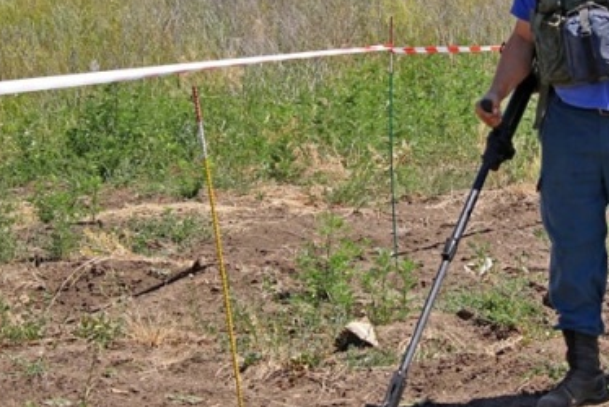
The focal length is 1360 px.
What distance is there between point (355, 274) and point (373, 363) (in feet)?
4.18

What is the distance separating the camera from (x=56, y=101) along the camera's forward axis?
1103 centimetres

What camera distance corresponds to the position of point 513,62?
17.3ft

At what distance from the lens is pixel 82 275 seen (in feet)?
23.2

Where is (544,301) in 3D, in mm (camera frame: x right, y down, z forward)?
(1130, 464, 6374)

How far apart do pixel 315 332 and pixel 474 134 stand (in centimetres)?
421

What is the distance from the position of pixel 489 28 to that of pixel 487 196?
529 centimetres

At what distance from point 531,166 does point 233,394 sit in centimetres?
433

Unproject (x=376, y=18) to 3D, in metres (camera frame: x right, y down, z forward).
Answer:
(0.72, -1.85, 13.60)

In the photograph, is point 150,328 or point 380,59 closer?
point 150,328

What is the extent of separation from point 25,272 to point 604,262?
3248 mm

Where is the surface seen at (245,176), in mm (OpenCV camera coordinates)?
(-409, -186, 9474)

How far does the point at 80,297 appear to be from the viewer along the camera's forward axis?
6848mm

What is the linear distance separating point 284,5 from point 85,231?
664 cm

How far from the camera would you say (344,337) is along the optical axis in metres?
5.98

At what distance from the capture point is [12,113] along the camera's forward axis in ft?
35.5

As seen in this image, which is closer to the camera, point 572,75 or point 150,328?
point 572,75

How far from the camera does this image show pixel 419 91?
429 inches

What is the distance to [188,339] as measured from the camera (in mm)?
6195

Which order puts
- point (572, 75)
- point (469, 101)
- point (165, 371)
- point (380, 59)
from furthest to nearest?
1. point (380, 59)
2. point (469, 101)
3. point (165, 371)
4. point (572, 75)

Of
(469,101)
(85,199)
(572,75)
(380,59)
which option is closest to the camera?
(572,75)

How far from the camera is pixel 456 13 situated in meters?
14.2

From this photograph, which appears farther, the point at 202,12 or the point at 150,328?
the point at 202,12
